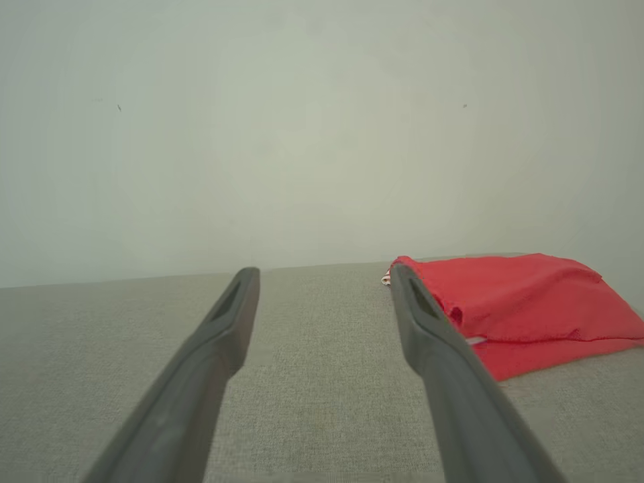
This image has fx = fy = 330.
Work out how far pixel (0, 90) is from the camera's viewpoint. 22.7 inches
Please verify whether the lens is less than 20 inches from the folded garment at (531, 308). Yep
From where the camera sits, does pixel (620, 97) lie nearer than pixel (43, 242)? Yep
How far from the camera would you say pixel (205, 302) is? 15.3 inches
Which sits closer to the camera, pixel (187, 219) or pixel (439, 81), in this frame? Pixel (439, 81)
